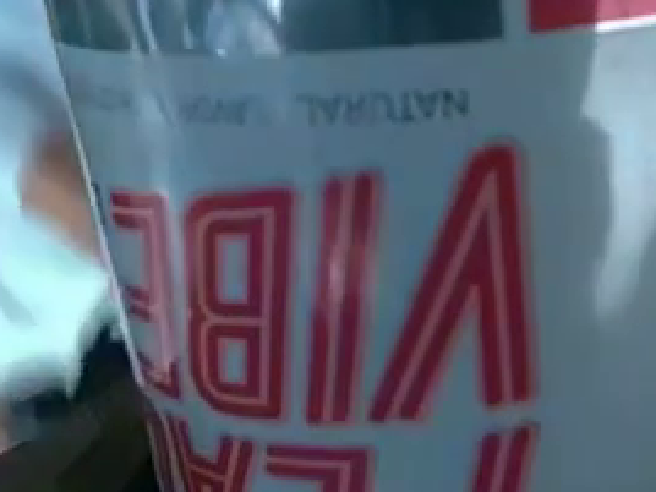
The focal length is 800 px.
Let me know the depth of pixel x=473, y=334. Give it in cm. 5.1 cm
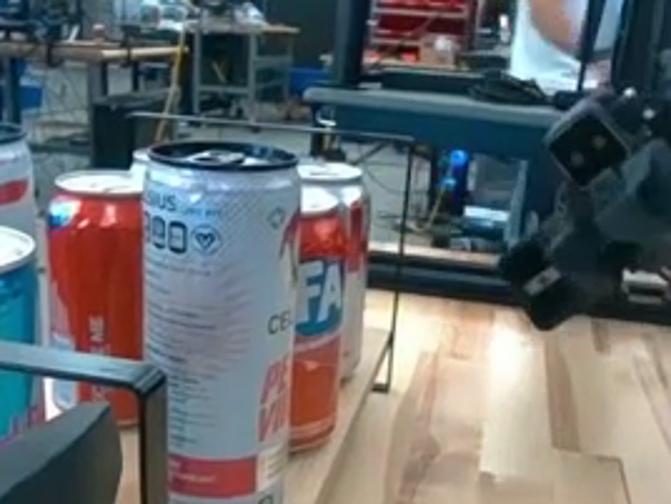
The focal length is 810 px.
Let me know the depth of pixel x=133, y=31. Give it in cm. 472.9 cm
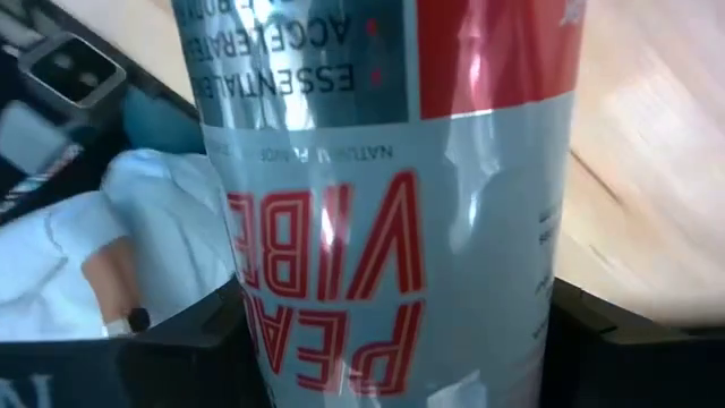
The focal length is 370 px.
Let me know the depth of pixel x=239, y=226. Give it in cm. 5.8 cm
